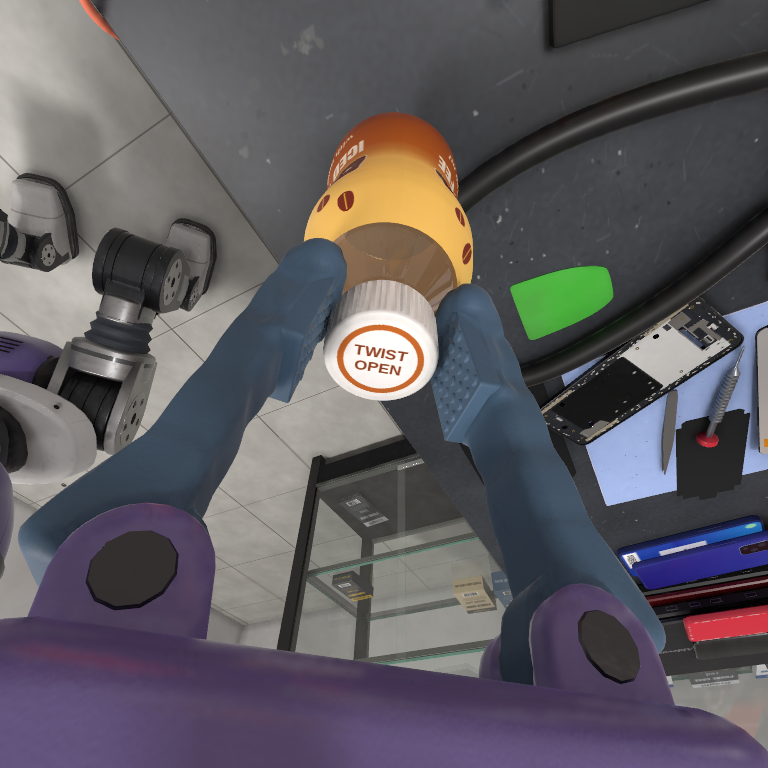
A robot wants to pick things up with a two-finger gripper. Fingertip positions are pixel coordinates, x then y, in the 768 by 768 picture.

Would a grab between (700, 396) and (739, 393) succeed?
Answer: Yes

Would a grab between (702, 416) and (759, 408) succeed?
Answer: No

